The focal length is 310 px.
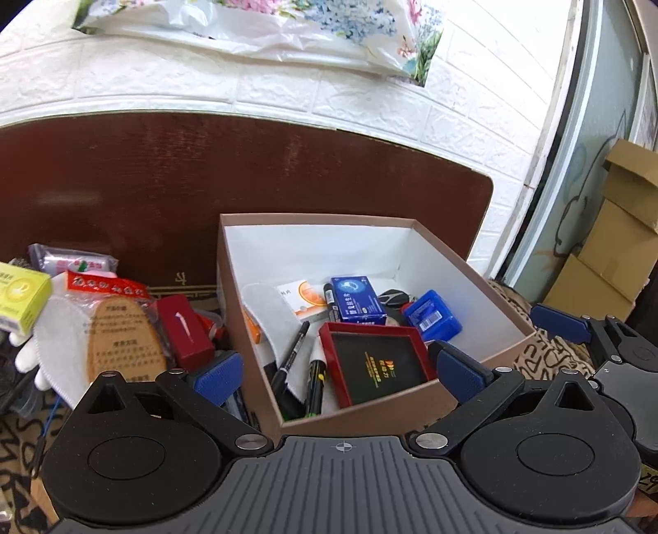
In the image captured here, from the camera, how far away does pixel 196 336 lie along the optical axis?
0.841 feet

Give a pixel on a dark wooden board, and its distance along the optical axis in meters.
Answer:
(246, 173), 0.339 meters

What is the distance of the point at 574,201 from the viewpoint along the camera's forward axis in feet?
2.811

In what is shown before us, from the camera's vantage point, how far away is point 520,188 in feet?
2.222

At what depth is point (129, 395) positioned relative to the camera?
71 millimetres

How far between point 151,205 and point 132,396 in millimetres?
308

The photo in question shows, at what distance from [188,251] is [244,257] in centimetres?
7.4

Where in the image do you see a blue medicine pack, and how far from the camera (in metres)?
(357, 299), 0.415 metres

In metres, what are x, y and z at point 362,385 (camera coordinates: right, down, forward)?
(0.023, 0.110, 0.305)

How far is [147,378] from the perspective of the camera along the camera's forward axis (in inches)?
8.38

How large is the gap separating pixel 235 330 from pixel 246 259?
0.147m

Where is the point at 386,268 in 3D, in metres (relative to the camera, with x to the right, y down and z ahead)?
(0.077, -0.019, 0.517)

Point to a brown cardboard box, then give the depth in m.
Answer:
(476, 281), 0.385 m

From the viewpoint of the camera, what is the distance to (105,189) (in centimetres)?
26.4

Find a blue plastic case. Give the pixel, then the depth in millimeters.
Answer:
(432, 316), 387 millimeters

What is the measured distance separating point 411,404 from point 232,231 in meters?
0.277

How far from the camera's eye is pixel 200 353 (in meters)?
0.245

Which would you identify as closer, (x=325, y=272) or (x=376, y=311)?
(x=376, y=311)

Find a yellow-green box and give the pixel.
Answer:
(20,299)

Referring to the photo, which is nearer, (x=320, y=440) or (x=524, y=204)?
(x=320, y=440)

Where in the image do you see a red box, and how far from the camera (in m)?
(185, 328), 0.257 m

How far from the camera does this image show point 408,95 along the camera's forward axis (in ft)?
1.325
